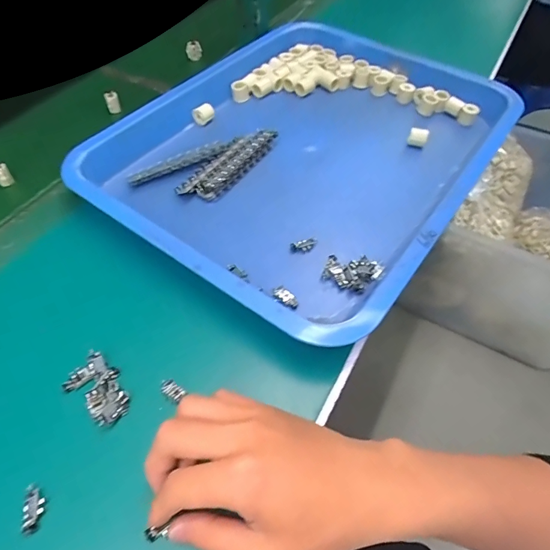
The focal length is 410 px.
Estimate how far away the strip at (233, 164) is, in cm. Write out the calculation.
Opposite edges: (201, 198), (277, 132)
Real size ≈ 10.7 cm
Size in pixels = √((277 − 201)² + (198 − 132)²) = 101 px
Depth = focal length × real size ÷ size in pixels = 410 × 10.7 ÷ 101 = 43.4 cm
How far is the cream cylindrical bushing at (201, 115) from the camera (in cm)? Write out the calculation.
Opposite edges: (193, 120), (213, 108)
Real size ≈ 2.8 cm
Size in pixels = √((213 − 193)² + (120 − 108)²) = 23 px
Depth = focal length × real size ÷ size in pixels = 410 × 2.8 ÷ 23 = 49.9 cm
